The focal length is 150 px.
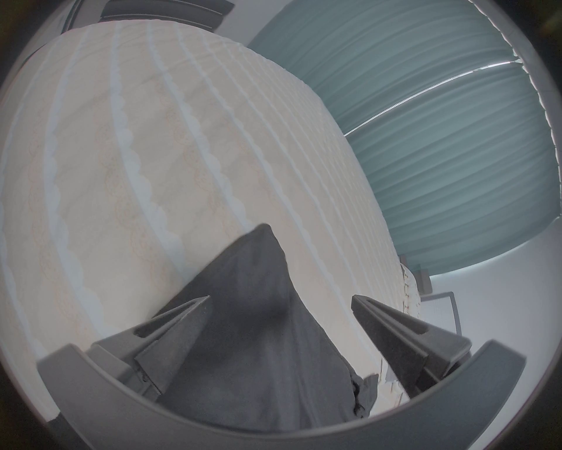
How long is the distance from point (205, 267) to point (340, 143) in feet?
2.71

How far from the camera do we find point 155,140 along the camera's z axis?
0.11 metres

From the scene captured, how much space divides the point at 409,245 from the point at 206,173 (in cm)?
178.2

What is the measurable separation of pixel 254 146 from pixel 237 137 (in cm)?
2.8

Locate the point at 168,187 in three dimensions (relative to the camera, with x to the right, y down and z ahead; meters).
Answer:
(-0.096, -0.032, 0.111)

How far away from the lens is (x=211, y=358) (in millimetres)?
87

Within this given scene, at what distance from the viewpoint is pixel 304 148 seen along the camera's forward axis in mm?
325

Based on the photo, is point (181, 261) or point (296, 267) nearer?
point (181, 261)

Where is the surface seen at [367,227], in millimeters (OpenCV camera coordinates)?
(319, 9, 511)

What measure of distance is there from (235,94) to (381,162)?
1.34 m

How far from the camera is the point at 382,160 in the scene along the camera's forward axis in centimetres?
109.8

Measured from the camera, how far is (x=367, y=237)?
473mm

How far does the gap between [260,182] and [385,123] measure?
1395 millimetres

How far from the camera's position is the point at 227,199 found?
151mm

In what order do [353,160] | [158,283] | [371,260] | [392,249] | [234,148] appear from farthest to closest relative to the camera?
[392,249] → [353,160] → [371,260] → [234,148] → [158,283]

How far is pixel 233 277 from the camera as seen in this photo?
0.414ft

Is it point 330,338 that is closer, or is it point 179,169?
point 179,169

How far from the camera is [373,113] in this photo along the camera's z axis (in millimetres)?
949

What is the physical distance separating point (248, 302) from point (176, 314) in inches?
2.88

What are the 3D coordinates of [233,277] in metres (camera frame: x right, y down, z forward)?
(-0.041, 0.046, 0.126)

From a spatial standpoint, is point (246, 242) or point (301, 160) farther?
point (301, 160)

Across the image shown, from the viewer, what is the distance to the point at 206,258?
0.12 metres

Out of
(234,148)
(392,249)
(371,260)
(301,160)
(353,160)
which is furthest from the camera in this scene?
(392,249)
